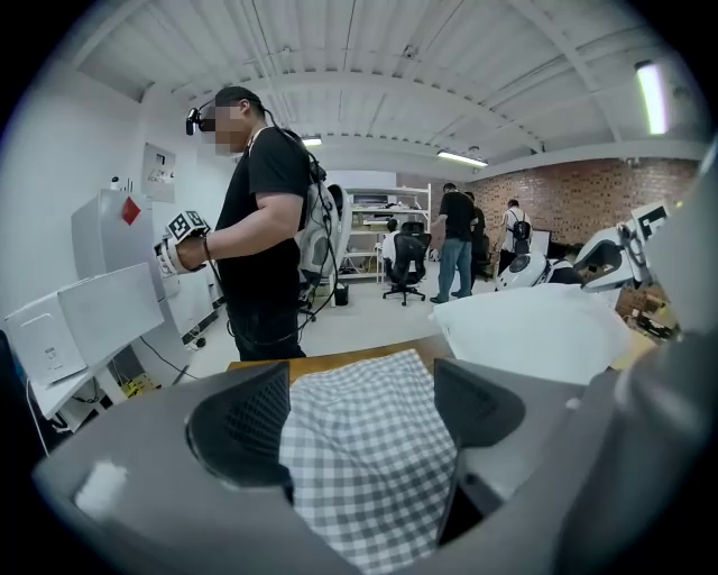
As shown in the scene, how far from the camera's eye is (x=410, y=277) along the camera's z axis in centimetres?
243.8

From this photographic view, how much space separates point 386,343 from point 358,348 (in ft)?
0.989

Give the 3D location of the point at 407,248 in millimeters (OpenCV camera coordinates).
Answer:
(660, -478, 2364)

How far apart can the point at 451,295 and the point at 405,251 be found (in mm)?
1255

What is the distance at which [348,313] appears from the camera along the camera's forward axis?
2.303 meters

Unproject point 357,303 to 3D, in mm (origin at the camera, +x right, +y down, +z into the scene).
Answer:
(-67, 334, 2592)

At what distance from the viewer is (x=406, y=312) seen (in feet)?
7.533

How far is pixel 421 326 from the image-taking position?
6.422ft

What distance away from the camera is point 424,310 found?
2.325 metres

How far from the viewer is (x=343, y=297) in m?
2.567

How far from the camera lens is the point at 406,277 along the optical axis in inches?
95.93

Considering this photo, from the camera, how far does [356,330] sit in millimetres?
1924

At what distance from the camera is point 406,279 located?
8.009 feet

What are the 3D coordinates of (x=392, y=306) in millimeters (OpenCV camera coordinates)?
(455, 359, 2506)
